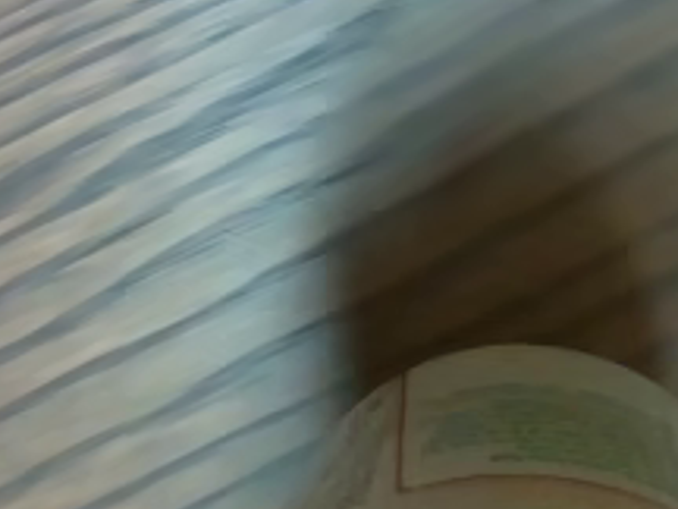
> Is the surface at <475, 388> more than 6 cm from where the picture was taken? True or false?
True
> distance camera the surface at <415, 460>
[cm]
10.1 cm
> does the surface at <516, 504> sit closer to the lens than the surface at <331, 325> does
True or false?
True
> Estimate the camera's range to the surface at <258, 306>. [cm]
17.0 cm
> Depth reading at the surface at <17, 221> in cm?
17.4 cm
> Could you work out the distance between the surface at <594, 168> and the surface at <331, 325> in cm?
4.9 cm
